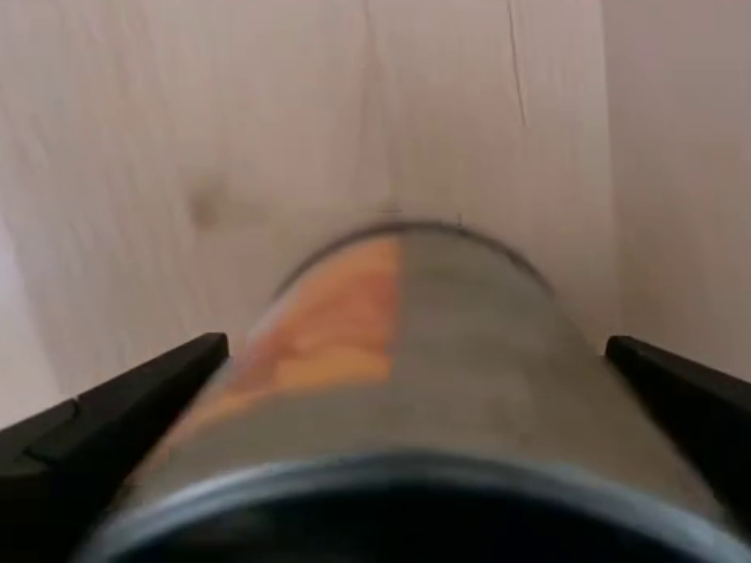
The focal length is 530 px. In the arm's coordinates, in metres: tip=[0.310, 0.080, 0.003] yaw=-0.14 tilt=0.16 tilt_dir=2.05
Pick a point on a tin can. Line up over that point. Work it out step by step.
Tin can: at (417, 425)
Spot straight below the gripper: (424, 357)
Offset right in the image ≈ -0.001 m
Offset up in the image ≈ 0.014 m (as if seen from straight overhead; perspective puts the point's pixel below the landing spot)
Image right, in the arm's axes = (cos(yaw), sin(yaw)) = (cos(-0.14), sin(-0.14)) = (0.990, -0.140)
Image up, in the arm's axes = (-sin(yaw), cos(yaw)) = (0.140, 0.990)
Move = offset right × image right + offset up × image up = -0.001 × (0.990, -0.140) + 0.014 × (0.140, 0.990) = (0.001, 0.014) m
Target = tip + move = (0.310, 0.080) + (0.001, 0.014) = (0.311, 0.094) m
Distance to move = √(0.001² + 0.014²) = 0.014 m
Lined up before the move (within 0.02 m)? 0.014 < 0.02, so yes
